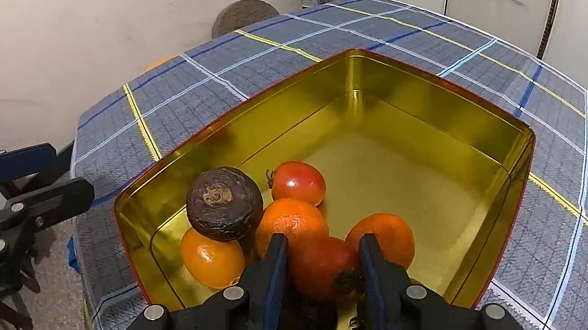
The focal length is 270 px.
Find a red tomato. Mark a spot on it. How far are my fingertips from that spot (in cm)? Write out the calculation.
Where the fingertips would meet: pixel (323, 246), depth ≈ 12.9 cm
Red tomato: pixel (297, 180), depth ≈ 15.9 cm
Ahead = object depth − fingertip depth = 15.9 − 12.9 = 3.0 cm
Right of the fingertips ≈ -1.5 cm
Down from the fingertips ≈ -3.2 cm
Straight-line distance = √(ahead² + right² + down²) = √(3.0² + (-1.5)² + (-3.2)²) = 4.6 cm
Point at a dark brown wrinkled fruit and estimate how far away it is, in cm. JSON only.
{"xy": [225, 202], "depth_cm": 12.2}
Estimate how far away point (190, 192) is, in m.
0.125
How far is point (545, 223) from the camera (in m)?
0.152
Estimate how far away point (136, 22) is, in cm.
101.1
